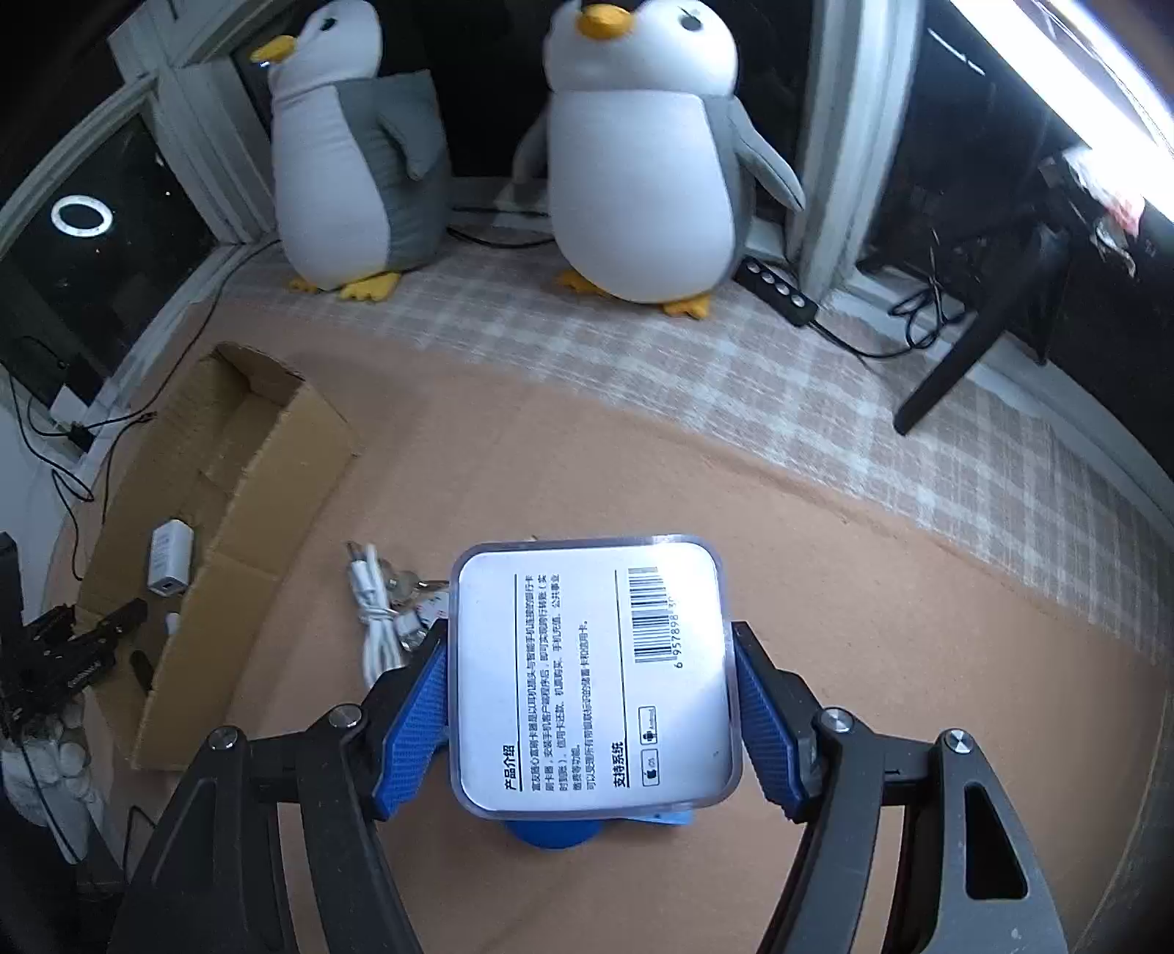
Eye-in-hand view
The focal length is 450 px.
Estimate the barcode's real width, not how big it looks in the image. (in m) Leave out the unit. 0.011
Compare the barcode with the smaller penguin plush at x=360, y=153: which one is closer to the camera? barcode
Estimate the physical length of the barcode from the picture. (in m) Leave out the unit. 0.023
